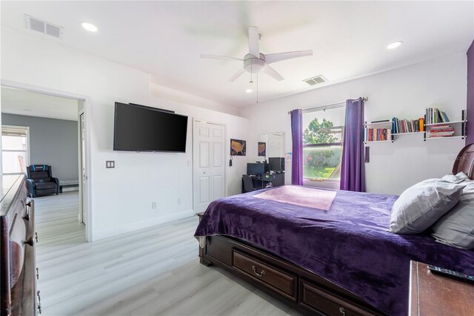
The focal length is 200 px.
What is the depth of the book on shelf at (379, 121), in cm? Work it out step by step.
Endpoints: (370, 123), (390, 121)
Actual size: about 34.2 cm
Apparent size = sqrt((390 - 370)^2 + (123 - 121)^2) = 20 px
Depth = focal length * actual size / apparent size = 200 * 34.2 / 20 = 342.0 cm
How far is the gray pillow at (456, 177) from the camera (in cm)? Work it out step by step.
Endpoints: (441, 179), (467, 176)
Actual size: about 25.9 cm
Apparent size = sqrt((467 - 441)^2 + (179 - 176)^2) = 26 px
Depth = focal length * actual size / apparent size = 200 * 25.9 / 26 = 199.2 cm
